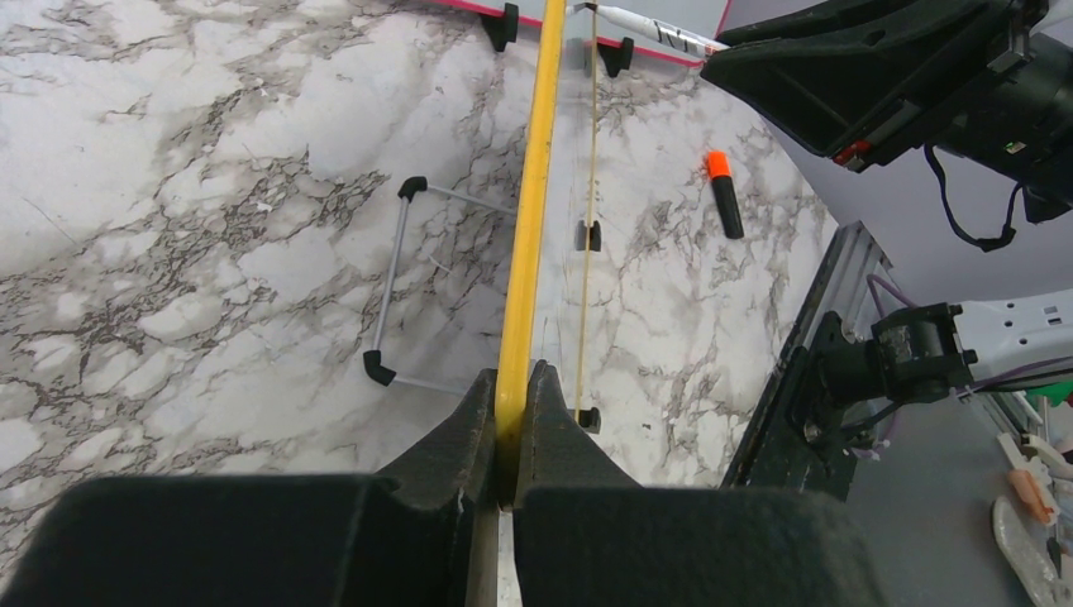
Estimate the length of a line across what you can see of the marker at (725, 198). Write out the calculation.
Real size ≈ 10.7 cm
Edges: (714, 152), (736, 238)
Apparent size = sqrt((736 - 714)^2 + (238 - 152)^2) = 89 px
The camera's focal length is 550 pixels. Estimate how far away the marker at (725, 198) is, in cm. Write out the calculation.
Depth = focal length * real size / apparent size = 550 * 10.7 / 89 = 66.1 cm
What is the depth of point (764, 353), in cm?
58.6
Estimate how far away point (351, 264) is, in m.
0.360
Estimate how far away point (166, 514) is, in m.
0.033
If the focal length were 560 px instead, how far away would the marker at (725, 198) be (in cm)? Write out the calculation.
Depth = focal length * real size / apparent size = 560 * 10.7 / 89 = 67.3 cm
